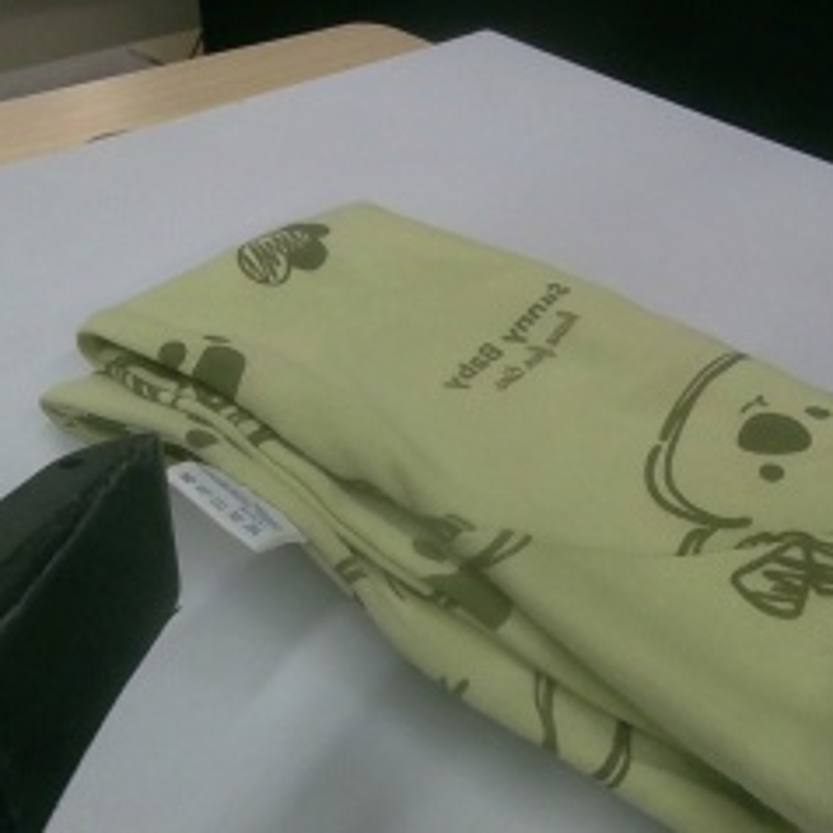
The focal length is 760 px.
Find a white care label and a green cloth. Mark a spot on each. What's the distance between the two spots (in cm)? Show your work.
White care label: at (239, 509), depth ≈ 14.9 cm
Green cloth: at (589, 505), depth ≈ 17.5 cm
Gap in the image plane ≈ 7.3 cm
Depth gap = 17.5 - 14.9 = 2.6 cm
Total distance = √(gap in the image plane² + depth gap²) = √(7.3² + 2.6²) = 7.7 cm
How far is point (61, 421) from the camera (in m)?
0.199
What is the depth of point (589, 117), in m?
0.388
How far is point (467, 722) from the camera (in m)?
0.159
